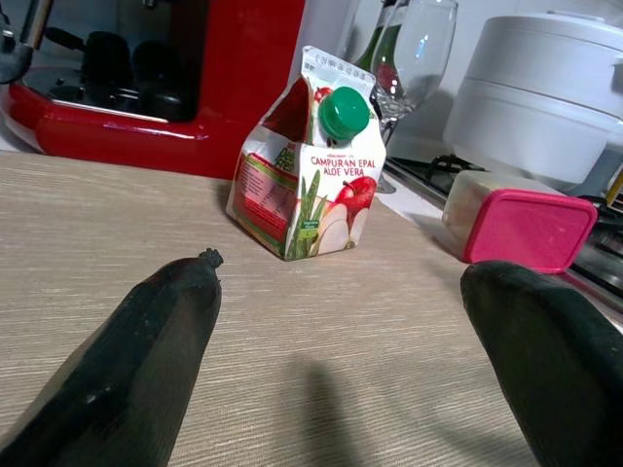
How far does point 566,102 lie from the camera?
0.424m

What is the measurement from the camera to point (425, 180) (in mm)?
500

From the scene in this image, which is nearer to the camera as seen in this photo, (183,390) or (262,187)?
(183,390)

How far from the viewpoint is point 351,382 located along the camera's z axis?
153 millimetres

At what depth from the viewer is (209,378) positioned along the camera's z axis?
5.38 inches

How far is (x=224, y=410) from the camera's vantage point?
0.416 feet

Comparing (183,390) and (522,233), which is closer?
(183,390)

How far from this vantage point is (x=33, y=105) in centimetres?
26.7

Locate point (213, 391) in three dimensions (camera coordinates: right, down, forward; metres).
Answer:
(-0.033, 0.053, 0.132)

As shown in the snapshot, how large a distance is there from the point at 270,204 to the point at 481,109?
1.158 feet

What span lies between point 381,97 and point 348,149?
0.728ft

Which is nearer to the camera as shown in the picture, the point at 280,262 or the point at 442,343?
the point at 442,343

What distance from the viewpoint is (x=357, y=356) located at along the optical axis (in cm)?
16.8

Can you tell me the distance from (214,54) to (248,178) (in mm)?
107

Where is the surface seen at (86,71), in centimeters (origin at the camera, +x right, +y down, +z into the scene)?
(-23.0, -16.6, 40.1)

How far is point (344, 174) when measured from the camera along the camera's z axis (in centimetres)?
23.5

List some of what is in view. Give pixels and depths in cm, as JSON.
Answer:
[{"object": "pink-lidded food container", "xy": [522, 226], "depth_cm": 28.8}, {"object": "carton", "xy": [311, 185], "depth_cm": 22.1}]

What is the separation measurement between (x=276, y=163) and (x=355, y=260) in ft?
0.259
